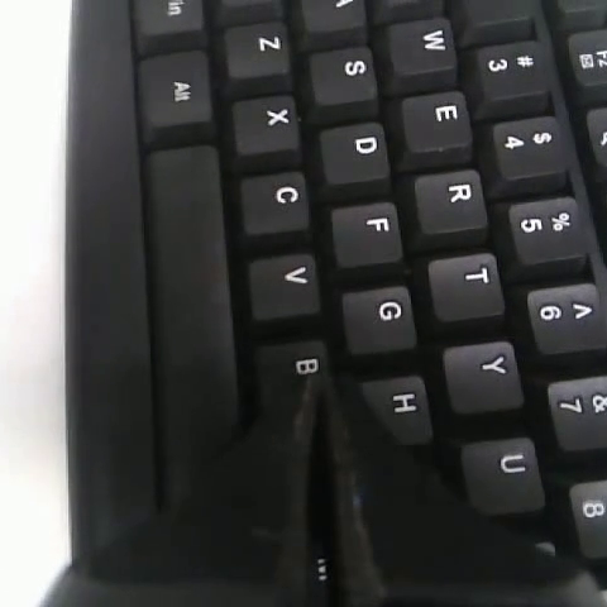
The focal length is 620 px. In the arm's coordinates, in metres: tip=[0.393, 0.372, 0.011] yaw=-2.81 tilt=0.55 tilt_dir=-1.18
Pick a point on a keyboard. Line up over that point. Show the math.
Keyboard: pixel (443, 202)
Spot straight below the gripper: (320, 450)
Offset right in the picture ~ 0.027 m
Offset up in the picture ~ 0.053 m
Picture right, in the arm's axes = (cos(yaw), sin(yaw)) = (cos(-2.81), sin(-2.81)) = (-0.946, -0.326)
Picture up, in the arm's axes = (-sin(yaw), cos(yaw)) = (0.326, -0.946)
Move = offset right * picture right + offset up * picture up = 0.027 * (-0.946, -0.326) + 0.053 * (0.326, -0.946) = (-0.008, -0.059) m
Goal = tip + move = (0.393, 0.372) + (-0.008, -0.059) = (0.385, 0.313) m
Length of the move = sqrt((-0.008)**2 + (-0.059)**2) = 0.060 m
Lined up already (within 0.02 m)? 0.060 >= 0.02, so no
